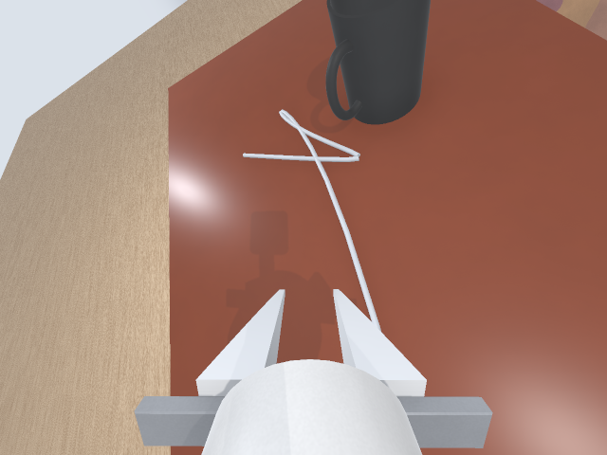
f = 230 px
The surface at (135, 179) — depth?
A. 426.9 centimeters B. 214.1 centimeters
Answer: B.
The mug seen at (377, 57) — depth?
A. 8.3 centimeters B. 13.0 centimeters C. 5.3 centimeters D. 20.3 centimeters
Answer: D.
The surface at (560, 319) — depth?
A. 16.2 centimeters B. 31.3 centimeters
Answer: A.
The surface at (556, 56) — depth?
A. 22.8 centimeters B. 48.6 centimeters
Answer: A.
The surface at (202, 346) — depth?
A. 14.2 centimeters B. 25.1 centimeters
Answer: B.
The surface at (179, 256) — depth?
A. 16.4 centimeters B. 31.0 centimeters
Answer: B.
